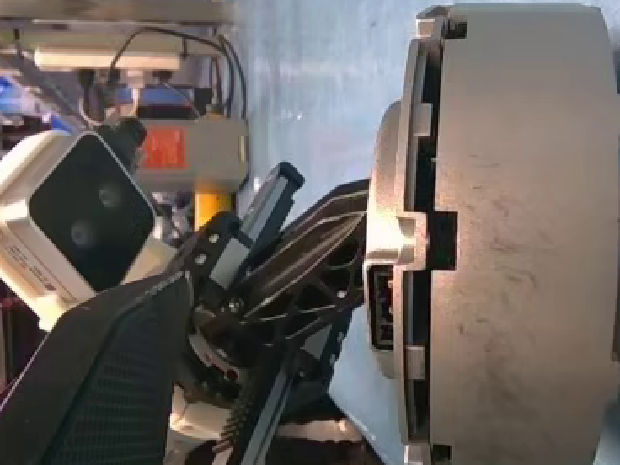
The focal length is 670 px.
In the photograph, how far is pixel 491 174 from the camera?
0.094 m

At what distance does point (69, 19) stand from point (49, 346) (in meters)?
0.860

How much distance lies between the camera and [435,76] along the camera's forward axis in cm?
10.4

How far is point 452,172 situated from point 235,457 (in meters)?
0.104

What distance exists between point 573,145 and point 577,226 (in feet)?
0.042

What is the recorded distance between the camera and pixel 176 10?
0.845 m

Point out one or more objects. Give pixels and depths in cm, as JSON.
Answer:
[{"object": "motor housing", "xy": [524, 243], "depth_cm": 9.3}]

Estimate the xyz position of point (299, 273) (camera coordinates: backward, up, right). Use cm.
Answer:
(-16.7, -1.0, -0.3)

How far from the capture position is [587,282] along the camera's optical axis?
96 mm

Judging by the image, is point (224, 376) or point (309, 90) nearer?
point (224, 376)

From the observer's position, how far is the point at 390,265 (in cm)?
9.4

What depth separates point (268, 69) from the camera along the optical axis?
2.234 ft

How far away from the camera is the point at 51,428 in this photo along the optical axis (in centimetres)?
6.3

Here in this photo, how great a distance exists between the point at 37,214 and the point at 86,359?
0.105m

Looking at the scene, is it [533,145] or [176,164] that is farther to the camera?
[176,164]

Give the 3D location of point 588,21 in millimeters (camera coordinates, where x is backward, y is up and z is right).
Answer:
(-111, 36, 48)

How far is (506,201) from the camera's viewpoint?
0.093 metres

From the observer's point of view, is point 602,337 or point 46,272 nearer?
point 602,337
